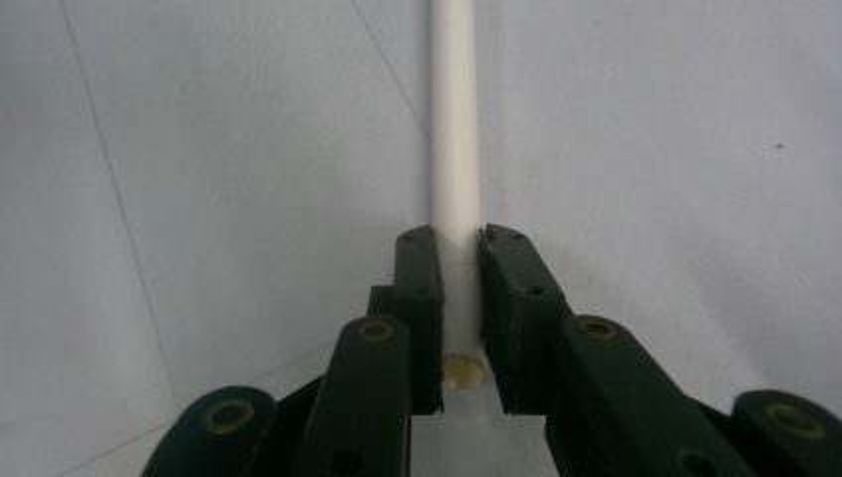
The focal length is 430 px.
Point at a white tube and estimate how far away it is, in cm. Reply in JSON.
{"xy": [457, 223], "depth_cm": 9.3}
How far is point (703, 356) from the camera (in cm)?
10.4
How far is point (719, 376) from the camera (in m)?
0.103
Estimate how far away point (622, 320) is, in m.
0.108
